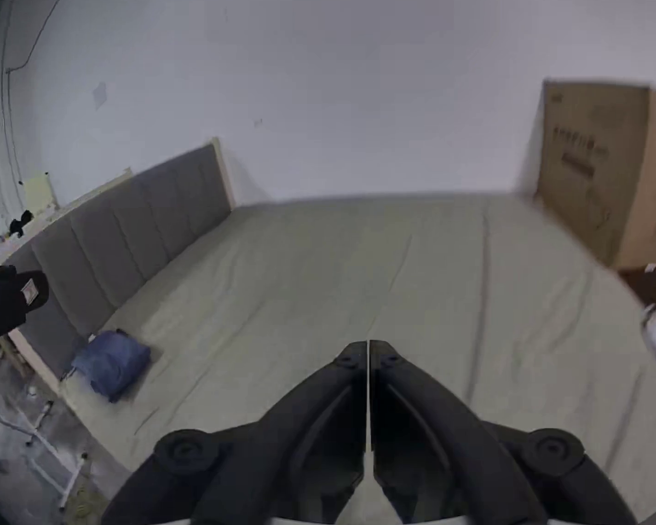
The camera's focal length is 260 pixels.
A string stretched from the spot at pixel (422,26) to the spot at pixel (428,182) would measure 64.9cm.
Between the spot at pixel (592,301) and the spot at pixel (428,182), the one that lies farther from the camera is the spot at pixel (428,182).
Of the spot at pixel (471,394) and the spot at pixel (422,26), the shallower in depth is the spot at pixel (471,394).
